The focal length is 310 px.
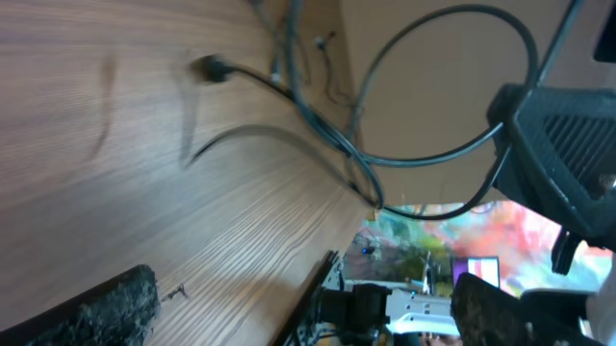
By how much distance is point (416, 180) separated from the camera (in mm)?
973

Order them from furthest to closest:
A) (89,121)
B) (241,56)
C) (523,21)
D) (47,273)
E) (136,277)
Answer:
(523,21) > (241,56) > (89,121) > (47,273) > (136,277)

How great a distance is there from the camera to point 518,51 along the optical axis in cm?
77.8

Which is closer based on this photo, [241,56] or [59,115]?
[59,115]

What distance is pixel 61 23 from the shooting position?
25.5cm

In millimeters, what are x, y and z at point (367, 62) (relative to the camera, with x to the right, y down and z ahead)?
(172, -328, 920)

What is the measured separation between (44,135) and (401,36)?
0.853 metres

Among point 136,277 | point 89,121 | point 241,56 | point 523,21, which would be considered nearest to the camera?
point 136,277

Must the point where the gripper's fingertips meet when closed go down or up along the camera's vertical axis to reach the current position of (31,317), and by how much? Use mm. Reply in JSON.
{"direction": "down", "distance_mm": 73}

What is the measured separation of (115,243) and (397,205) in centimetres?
87.8

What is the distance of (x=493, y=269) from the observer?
86.89 inches

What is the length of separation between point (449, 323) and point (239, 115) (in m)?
0.451

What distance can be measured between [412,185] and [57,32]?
91.8cm

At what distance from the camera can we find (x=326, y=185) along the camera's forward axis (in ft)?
2.392

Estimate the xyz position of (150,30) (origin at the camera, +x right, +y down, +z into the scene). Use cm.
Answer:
(-16.8, -15.3, 32.8)

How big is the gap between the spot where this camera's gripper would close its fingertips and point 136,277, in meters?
0.048

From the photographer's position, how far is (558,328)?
0.062 m

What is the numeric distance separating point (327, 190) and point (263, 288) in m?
0.300

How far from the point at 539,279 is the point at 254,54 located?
8.270 feet

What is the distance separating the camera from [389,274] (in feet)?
8.487

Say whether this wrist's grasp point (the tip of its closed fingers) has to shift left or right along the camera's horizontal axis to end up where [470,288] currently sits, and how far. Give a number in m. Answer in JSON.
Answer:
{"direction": "right", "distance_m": 0.046}

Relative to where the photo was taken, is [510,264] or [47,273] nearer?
[47,273]

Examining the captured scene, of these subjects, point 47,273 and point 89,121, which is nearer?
point 47,273

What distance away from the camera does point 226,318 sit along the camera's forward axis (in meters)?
0.411

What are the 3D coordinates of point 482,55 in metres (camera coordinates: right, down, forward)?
(0.453, -0.309, 0.807)

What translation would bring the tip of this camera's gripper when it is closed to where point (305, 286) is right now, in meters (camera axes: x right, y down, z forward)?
(-0.005, 0.189, 0.519)

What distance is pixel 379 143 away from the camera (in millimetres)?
978
